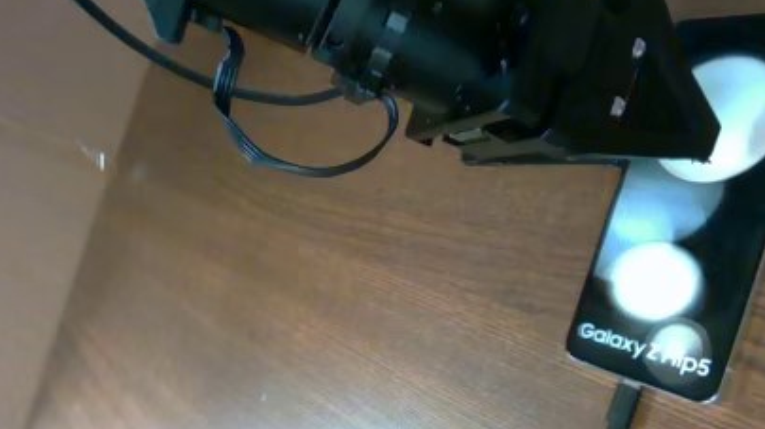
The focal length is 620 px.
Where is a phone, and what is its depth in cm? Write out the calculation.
Location: (686, 240)
Opposite edges: (637, 382), (764, 14)
Size in the image = √((764 − 637)² + (382 − 14)²) = 389 px
Physical size ≈ 16.8 cm
Distance = focal length × physical size / size in the image = 620 × 16.8 / 389 = 26.8 cm
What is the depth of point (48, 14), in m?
0.695
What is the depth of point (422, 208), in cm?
38.6
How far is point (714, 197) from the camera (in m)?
0.259
